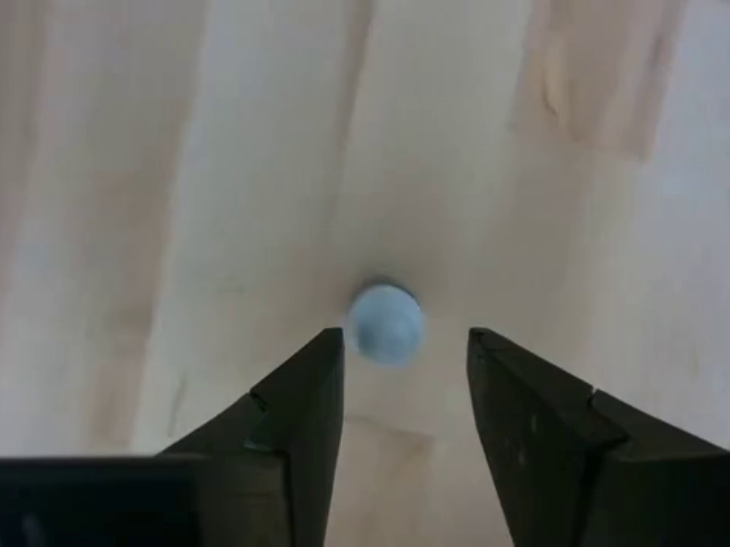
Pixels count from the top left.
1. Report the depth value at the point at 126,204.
The point at 126,204 appears at a camera distance of 144 millimetres.
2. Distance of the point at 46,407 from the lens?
The range from the camera to the point at 46,407 is 149 millimetres.
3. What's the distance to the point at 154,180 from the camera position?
In this image, the depth of the point at 154,180 is roughly 144 millimetres.
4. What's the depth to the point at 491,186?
From where the picture was taken, the point at 491,186 is about 143 millimetres away.
